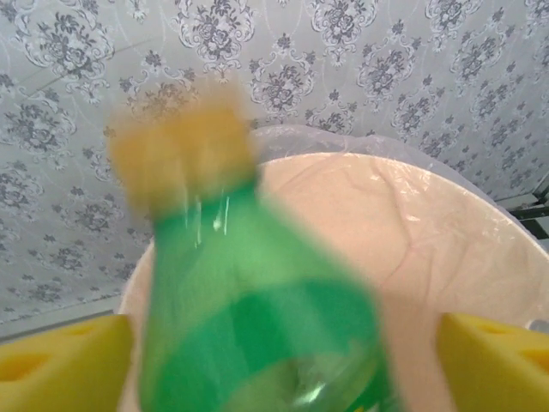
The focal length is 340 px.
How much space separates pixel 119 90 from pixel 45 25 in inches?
2.61

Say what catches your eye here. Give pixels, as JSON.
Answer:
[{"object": "yellow cap", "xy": [185, 154]}]

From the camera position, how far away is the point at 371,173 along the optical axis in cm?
27.1

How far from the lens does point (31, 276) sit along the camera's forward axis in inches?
17.26

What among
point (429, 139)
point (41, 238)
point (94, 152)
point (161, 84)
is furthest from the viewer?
point (429, 139)

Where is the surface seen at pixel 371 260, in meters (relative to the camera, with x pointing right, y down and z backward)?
(0.094, 0.055, -0.342)

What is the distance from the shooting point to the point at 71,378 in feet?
0.22

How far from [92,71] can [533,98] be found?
0.54m

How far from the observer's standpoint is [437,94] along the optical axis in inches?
15.97

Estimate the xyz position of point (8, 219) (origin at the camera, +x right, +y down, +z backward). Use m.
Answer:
(-0.294, 0.014, -0.361)

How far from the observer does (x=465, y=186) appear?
0.791 feet

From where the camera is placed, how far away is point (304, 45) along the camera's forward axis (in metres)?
0.31

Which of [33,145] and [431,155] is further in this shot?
[431,155]

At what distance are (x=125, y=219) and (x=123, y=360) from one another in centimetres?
35.5

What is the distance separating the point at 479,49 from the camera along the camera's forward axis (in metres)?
0.37

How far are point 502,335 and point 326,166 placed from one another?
0.676ft

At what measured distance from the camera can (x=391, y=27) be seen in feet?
1.06

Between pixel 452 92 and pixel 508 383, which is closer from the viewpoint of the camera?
pixel 508 383
